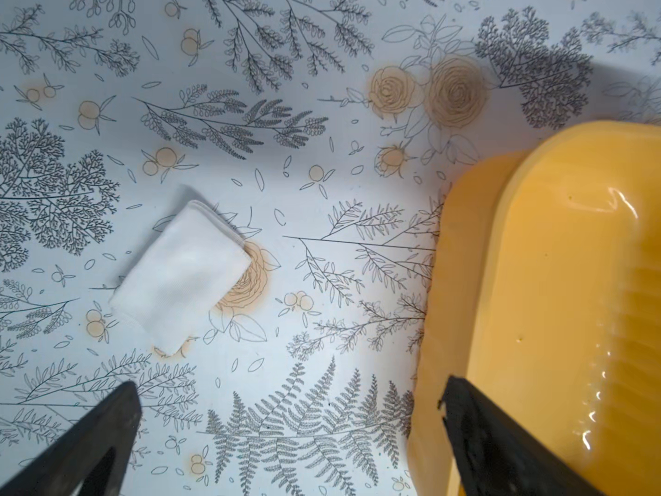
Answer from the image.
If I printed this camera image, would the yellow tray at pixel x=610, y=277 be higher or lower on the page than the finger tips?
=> higher
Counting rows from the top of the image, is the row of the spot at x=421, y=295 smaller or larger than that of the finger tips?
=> smaller
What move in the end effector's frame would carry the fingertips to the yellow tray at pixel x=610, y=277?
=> right 21.9 cm, then down 4.3 cm, then forward 11.0 cm
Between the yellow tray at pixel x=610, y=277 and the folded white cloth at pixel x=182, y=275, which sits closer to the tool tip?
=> folded white cloth
